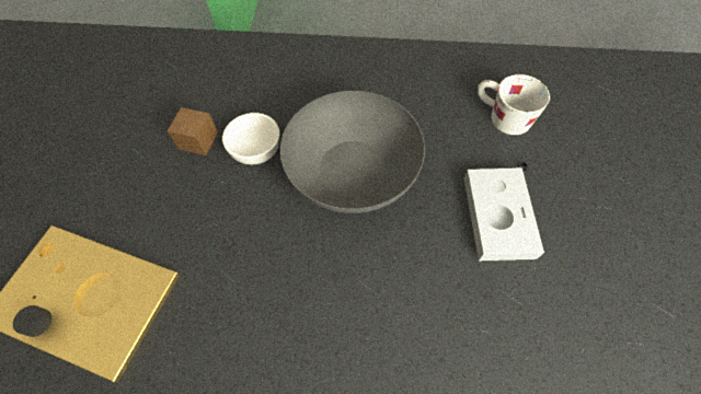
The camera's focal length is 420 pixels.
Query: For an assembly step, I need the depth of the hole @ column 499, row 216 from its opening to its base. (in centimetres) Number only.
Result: 1.4
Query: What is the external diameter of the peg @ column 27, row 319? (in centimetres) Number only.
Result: 3.4
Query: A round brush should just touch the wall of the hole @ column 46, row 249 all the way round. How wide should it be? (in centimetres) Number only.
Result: 1.9
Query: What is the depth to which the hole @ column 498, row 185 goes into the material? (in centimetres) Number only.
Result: 0.3
